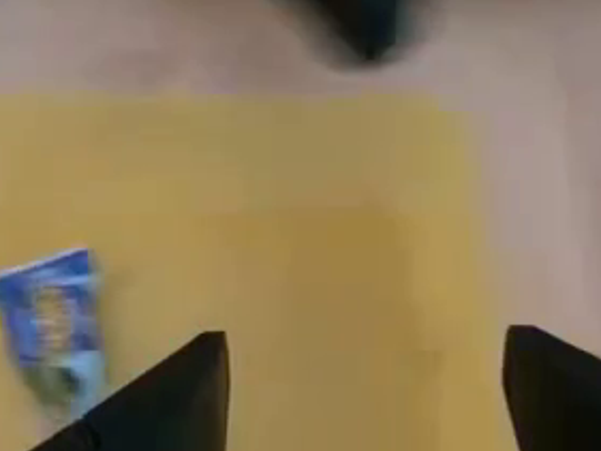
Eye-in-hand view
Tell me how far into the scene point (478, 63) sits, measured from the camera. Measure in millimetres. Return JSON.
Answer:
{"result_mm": 335}
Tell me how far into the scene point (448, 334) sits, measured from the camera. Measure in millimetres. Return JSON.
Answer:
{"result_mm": 253}
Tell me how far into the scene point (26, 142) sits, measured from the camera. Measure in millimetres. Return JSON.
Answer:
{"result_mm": 306}
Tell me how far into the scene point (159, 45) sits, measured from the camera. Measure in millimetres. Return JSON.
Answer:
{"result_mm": 341}
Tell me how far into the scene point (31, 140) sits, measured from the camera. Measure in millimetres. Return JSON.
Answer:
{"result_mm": 307}
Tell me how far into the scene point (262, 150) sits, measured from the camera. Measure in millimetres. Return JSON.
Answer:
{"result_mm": 305}
